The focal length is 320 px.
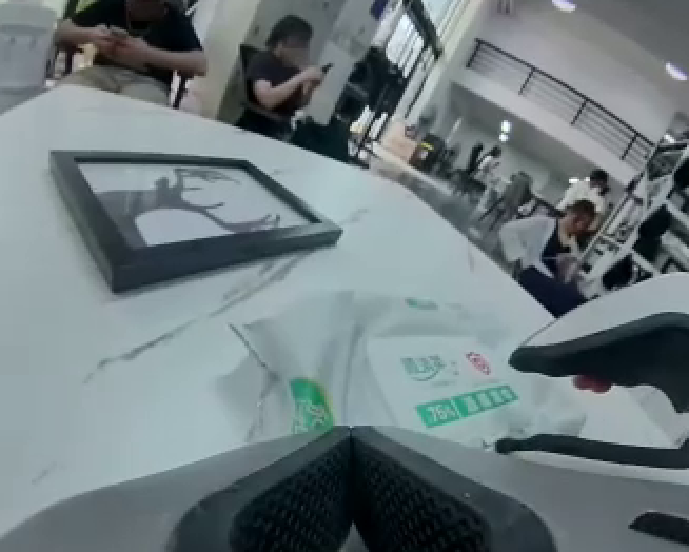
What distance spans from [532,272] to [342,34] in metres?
3.243

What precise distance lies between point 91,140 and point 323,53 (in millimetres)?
2940

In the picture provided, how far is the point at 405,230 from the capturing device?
457mm

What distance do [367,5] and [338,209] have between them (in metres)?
4.118

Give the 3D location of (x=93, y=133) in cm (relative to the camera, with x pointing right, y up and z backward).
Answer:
(-25.2, 14.3, -25.6)

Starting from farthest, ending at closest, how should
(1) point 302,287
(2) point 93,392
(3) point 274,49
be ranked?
(3) point 274,49, (1) point 302,287, (2) point 93,392

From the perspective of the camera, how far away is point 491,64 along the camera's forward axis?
4801mm

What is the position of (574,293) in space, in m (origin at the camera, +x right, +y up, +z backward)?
(1.311, -0.105, -1.598)

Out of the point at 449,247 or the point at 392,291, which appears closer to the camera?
the point at 392,291

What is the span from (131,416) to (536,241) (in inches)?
90.38

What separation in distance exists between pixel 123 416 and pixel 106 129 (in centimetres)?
32.9

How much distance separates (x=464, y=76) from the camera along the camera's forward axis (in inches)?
199.51

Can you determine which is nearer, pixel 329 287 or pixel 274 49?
pixel 329 287

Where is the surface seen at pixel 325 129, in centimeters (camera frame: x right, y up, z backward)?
(-11.6, 90.0, -185.0)

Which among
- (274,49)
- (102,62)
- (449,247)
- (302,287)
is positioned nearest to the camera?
(302,287)

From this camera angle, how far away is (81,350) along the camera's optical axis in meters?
0.105

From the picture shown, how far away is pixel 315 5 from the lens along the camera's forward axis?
2047mm

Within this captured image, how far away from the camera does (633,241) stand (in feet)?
5.653

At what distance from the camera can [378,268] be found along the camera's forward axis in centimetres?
30.3

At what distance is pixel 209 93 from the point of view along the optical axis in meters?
2.035

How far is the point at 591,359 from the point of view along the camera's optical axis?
119 millimetres
